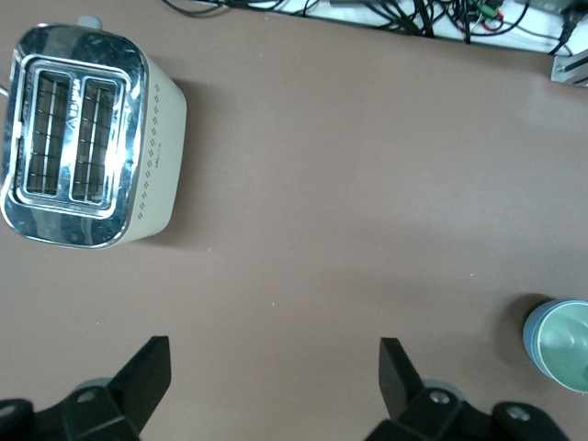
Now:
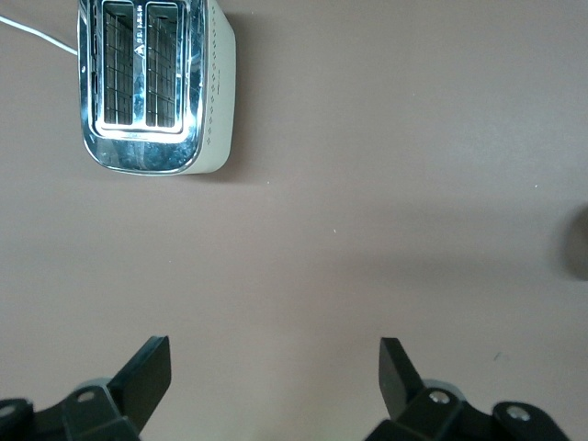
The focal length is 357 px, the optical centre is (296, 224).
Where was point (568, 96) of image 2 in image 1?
[504, 193]
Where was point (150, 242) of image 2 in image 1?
[78, 301]
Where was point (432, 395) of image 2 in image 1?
on the gripper
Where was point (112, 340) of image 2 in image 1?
hidden
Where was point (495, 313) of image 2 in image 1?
hidden
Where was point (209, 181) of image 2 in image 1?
[147, 246]
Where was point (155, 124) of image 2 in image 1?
[84, 194]
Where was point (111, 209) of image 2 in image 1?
[39, 263]
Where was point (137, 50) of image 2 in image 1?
[69, 122]
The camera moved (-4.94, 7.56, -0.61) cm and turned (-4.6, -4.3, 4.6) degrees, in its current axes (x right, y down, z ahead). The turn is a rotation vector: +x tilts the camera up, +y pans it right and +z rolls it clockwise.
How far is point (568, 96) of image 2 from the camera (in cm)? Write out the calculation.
Same point in image 1: (504, 193)
Lens distortion: small
With the camera's turn undone = (504, 193) rotated by (4.6, 4.3, -4.6) degrees = (540, 143)
Parallax in y = 143 − 96 = 47 px
Pixels from centre = 143 − 224 = -81 px
Depth = (focal length × move down − pixels from centre × move ahead) / parallax = (357 × 7.56 − (-81) × (-0.61)) / 47 = (2698.92 − 49.41) / 47 = 2649.51 / 47 = 56.4 cm
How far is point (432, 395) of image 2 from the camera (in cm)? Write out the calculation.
Same point in image 1: it moves with the camera, so can't triangulate
Depth by eye ≈ 10.6 cm
